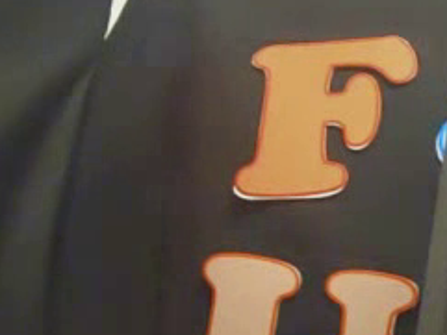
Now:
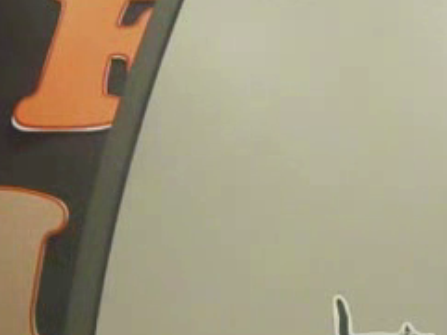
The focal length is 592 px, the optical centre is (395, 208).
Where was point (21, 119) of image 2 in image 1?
[243, 188]
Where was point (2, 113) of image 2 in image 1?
[223, 182]
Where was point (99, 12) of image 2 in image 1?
[305, 79]
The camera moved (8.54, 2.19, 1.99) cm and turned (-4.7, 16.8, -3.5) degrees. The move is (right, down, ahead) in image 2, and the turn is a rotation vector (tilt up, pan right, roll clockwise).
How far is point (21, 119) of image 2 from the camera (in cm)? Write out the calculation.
Same point in image 1: (243, 188)
Lens distortion: too large to triangulate
Estimated depth ≈ 77.4 cm
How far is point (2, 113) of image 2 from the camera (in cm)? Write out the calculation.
Same point in image 1: (223, 182)
Lens distortion: too large to triangulate
Estimated depth ≈ 76.8 cm
